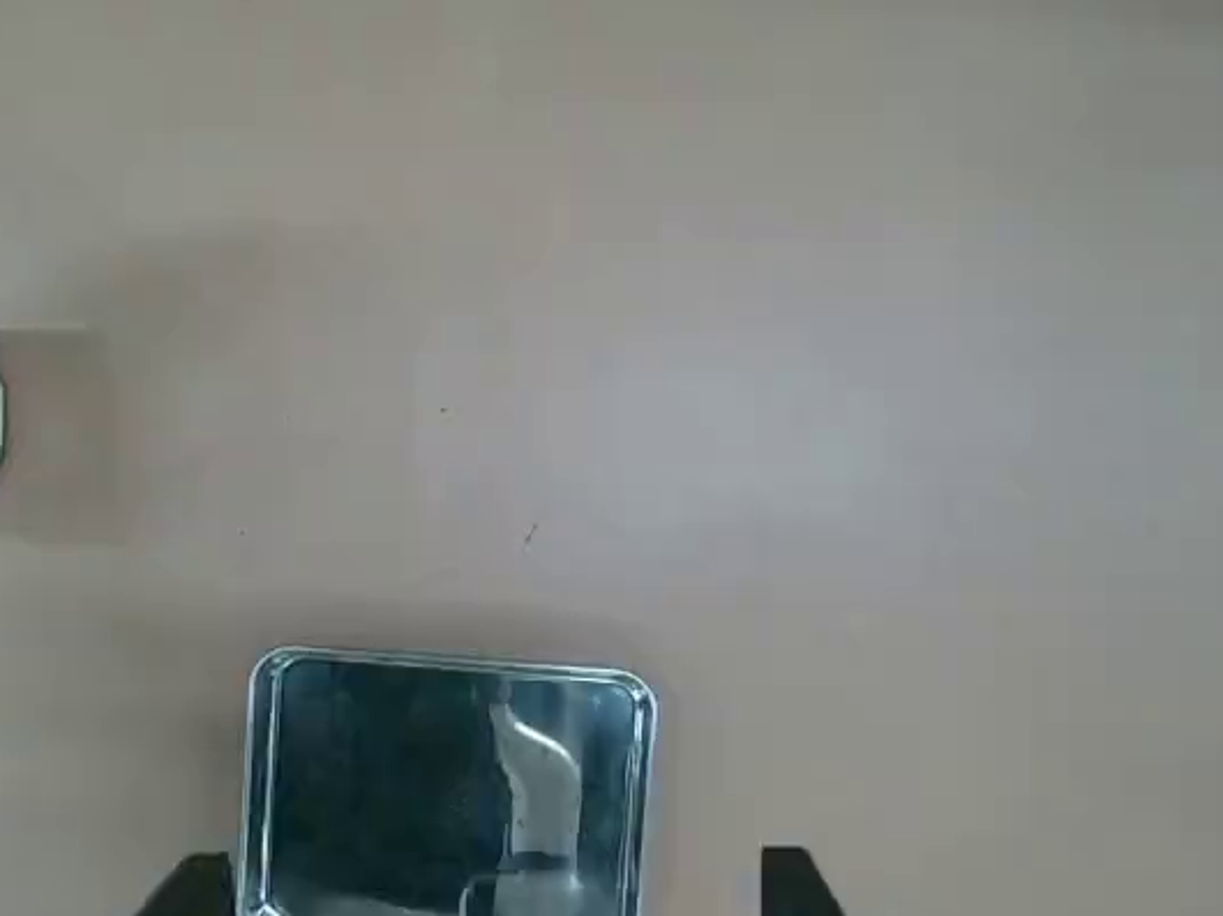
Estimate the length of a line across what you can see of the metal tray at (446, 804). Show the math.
Actual size ~ 26.2 cm
Edge pixels: (246, 793), (642, 826)
Apparent size = sqrt((642 - 246)**2 + (826 - 793)**2) = 397 px
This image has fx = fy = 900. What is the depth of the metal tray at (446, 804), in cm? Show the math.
Distance from the camera = focal length * actual size / apparent size = 900 * 26.2 / 397 = 59.4 cm
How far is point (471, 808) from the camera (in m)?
0.586
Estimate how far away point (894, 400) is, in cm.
57.9
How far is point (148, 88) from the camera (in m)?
0.587
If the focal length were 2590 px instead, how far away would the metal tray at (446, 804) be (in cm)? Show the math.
Distance from the camera = focal length * actual size / apparent size = 2590 * 26.2 / 397 = 170.9 cm
